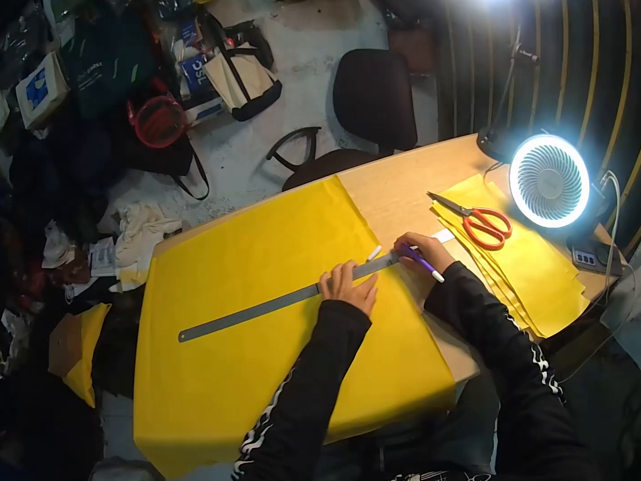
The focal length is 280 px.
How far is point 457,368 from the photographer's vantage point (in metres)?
0.364

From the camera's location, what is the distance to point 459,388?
62.0 centimetres

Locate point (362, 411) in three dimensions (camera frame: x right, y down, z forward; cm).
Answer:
(6.6, 25.3, 35.4)

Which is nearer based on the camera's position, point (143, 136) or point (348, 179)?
point (348, 179)

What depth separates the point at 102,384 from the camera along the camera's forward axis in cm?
121.1

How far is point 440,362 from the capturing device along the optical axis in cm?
37.4

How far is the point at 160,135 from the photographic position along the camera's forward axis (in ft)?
3.105

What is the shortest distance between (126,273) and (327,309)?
1363mm

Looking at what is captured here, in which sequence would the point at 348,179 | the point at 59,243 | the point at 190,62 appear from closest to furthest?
the point at 348,179
the point at 190,62
the point at 59,243

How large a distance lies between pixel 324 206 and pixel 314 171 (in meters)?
0.719

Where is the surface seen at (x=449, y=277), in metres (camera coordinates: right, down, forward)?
(0.211, 0.058, 0.414)

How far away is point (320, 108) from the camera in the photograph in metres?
1.246

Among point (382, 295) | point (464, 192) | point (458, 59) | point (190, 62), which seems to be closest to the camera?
point (382, 295)

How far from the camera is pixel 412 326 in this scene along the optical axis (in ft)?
1.396

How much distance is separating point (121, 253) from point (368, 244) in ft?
4.616

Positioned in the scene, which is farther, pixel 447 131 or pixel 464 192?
pixel 447 131

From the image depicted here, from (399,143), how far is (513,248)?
0.812 meters

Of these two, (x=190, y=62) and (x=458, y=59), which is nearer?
(x=190, y=62)

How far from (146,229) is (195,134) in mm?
650

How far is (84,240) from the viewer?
1276 mm

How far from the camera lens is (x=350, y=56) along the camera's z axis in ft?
3.290

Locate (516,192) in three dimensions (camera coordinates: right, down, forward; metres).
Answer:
(0.413, -0.105, 0.471)

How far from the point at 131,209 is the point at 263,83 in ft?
3.179
